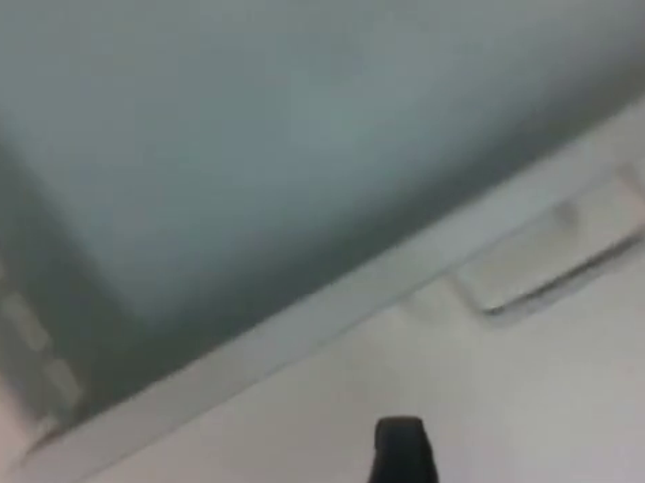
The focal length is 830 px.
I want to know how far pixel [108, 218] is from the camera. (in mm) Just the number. 271
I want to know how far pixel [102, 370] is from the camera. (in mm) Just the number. 263
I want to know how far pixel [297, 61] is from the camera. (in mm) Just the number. 285
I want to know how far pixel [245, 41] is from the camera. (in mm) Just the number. 283
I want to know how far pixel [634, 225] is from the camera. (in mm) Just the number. 282
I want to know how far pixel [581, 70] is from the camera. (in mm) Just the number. 286
